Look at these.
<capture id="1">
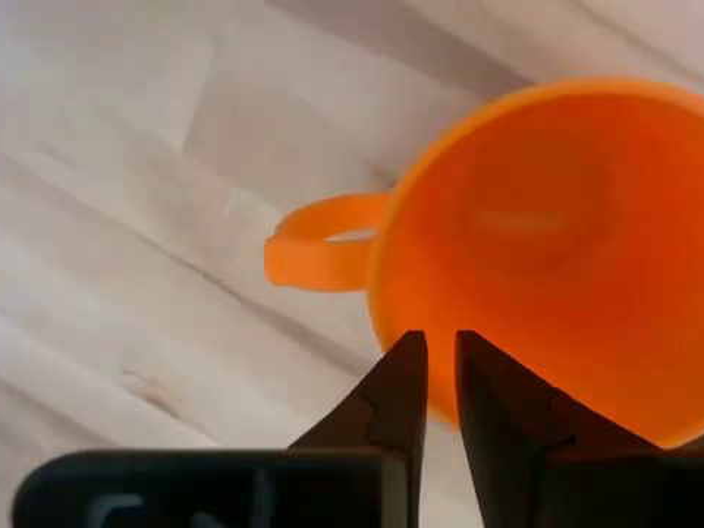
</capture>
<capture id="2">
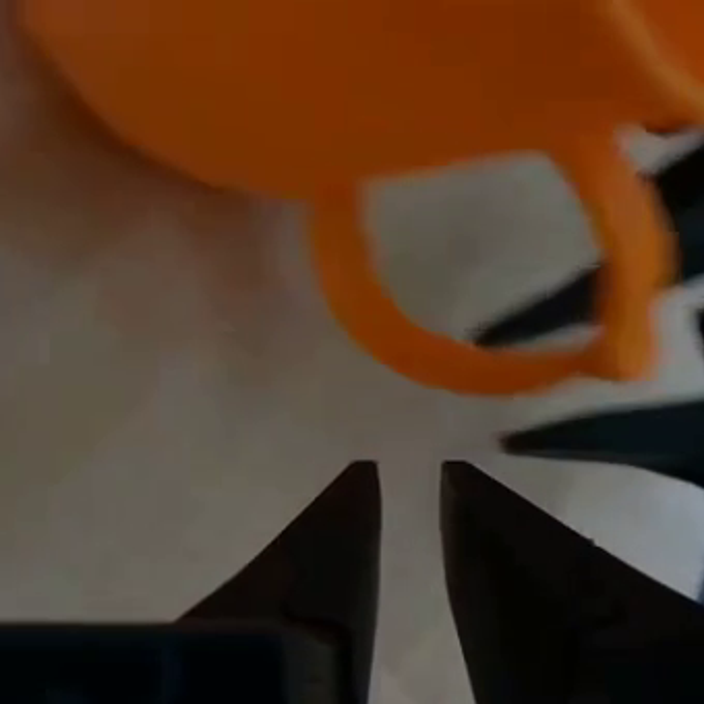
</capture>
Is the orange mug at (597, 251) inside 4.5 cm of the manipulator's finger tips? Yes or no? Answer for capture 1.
No.
